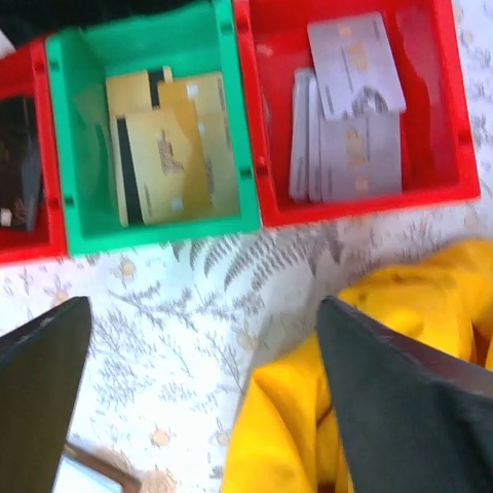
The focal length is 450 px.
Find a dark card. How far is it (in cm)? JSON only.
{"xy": [7, 165], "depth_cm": 35.8}
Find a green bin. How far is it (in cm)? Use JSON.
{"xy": [135, 235], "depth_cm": 27.1}
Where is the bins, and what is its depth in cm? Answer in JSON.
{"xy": [165, 164], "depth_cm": 34.2}
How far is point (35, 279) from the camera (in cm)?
36.5
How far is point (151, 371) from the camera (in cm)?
34.6
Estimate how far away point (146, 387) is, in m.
0.35
